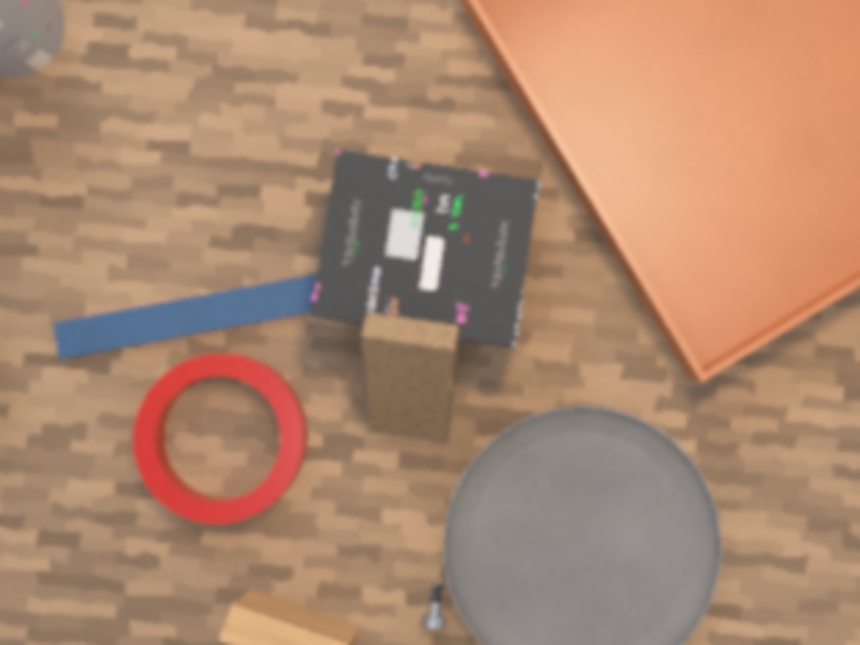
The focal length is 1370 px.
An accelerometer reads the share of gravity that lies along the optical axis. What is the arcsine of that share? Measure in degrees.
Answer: 86
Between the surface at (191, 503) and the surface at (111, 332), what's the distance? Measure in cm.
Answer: 11.7
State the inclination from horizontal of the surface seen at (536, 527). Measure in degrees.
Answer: 0
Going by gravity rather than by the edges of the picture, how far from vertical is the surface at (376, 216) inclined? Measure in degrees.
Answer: 90
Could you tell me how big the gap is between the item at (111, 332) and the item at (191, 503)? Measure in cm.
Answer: 1.5
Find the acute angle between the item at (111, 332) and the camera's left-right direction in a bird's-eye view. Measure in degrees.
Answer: 10
